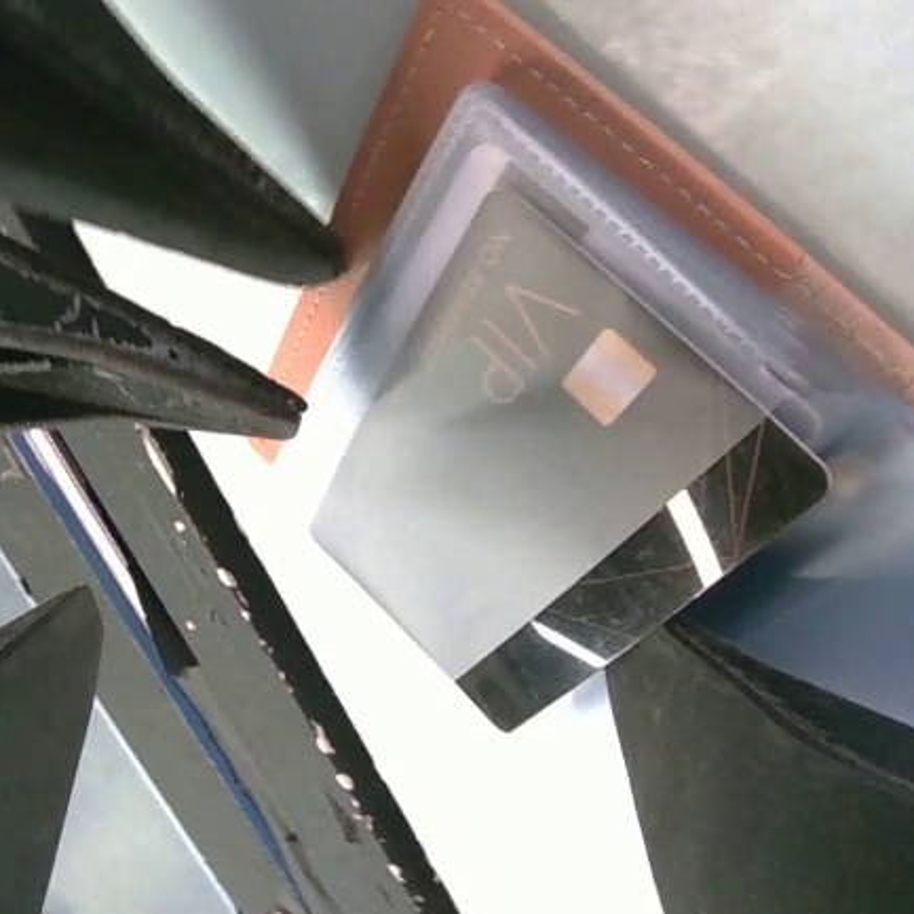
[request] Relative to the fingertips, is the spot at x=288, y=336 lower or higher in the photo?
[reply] higher
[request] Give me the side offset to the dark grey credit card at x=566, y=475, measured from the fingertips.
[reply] right by 31 millimeters
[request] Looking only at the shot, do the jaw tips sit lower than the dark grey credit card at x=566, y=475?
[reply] yes
